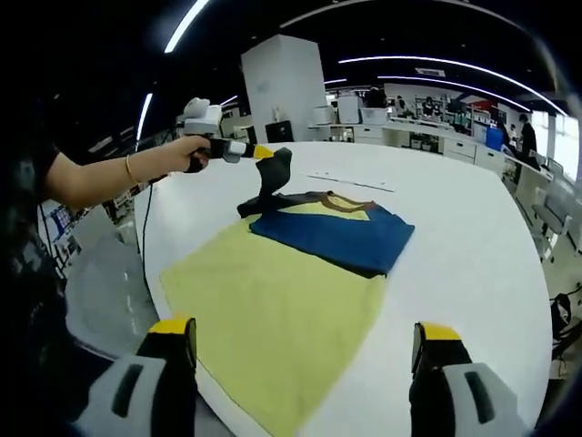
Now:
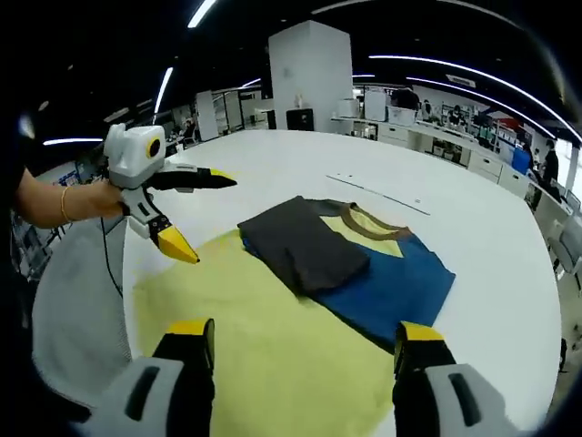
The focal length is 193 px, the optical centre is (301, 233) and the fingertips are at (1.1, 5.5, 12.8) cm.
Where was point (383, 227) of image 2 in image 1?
[354, 203]
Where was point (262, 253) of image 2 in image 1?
[265, 232]
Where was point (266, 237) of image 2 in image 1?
[266, 221]
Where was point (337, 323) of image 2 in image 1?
[325, 265]
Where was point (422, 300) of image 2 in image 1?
[386, 245]
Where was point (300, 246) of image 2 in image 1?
[292, 223]
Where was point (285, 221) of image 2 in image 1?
[279, 210]
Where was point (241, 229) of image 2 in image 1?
[246, 219]
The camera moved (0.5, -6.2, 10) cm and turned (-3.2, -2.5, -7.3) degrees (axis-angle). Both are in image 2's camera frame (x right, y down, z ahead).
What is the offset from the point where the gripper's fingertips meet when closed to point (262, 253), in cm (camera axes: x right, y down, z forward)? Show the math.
Match in image 1: (265, 232)
Lens distortion: small
With the camera's turn undone = (265, 232) rotated by (3.2, 2.5, 7.3) degrees = (275, 217)
Disparity in y = 217 - 253 = -36 px
Pixels from centre = 217 - 233 = -16 px
Depth = (focal length * move down - pixels from centre * move ahead) / disparity = (193 * (-6.2) - (-16) * 10) / (-36) = (-1196.6 - (-160)) / (-36) = -1036.6 / (-36) = 28.8 cm
Right of the camera = (x - centre x) * depth / focal length = (262 - 301) * 28.8 / 193 = -5.8 cm
Down from the camera = (y - centre y) * depth / focal length = (253 - 233) * 28.8 / 193 = 3.0 cm
From the fingertips = (right, down, depth) - fingertips = (-5.8, 3.0, 28.8) - (1.1, 5.5, 12.8) = (-6.9, -2.5, 16.0) cm
Between the fingers? no
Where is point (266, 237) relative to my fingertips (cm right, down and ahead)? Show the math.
Match in image 1: (266, 221)
Lens distortion: small
With the camera's turn undone = (266, 221) rotated by (3.2, 2.5, 7.3) degrees = (277, 206)
Disparity in y = 206 - 237 = -31 px
Pixels from centre = 206 - 233 = -27 px
Depth = (focal length * move down - pixels from centre * move ahead) / disparity = (193 * (-6.2) - (-27) * 10) / (-31) = (-1196.6 - (-270)) / (-31) = -926.6 / (-31) = 29.9 cm
Right of the camera = (x - centre x) * depth / focal length = (266 - 301) * 29.9 / 193 = -5.4 cm
Down from the camera = (y - centre y) * depth / focal length = (237 - 233) * 29.9 / 193 = 0.6 cm
From the fingertips = (right, down, depth) - fingertips = (-5.4, 0.6, 29.9) - (1.1, 5.5, 12.8) = (-6.5, -4.9, 17.1) cm
Between the fingers? no
